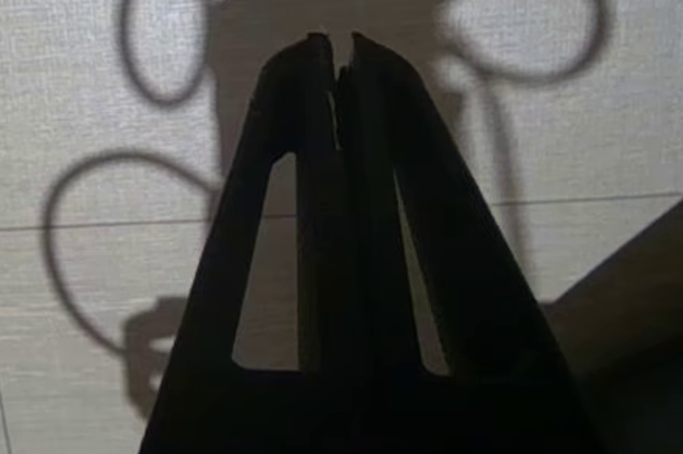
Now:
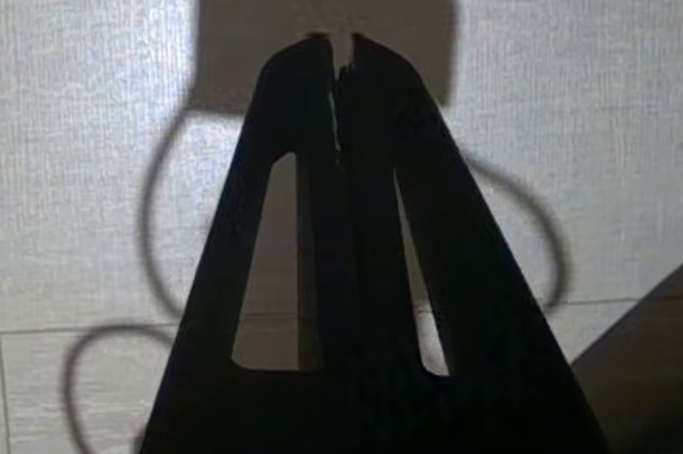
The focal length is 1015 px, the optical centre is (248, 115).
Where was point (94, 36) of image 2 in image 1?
out of view
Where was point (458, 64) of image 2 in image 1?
out of view
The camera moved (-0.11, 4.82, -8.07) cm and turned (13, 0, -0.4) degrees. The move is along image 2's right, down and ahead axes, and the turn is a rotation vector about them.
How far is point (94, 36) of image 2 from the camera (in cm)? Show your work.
In image 1: out of view, so can't triangulate
Estimated depth ≈ 53.5 cm
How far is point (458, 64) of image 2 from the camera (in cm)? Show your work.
In image 1: out of view, so can't triangulate
Estimated depth ≈ 53.4 cm
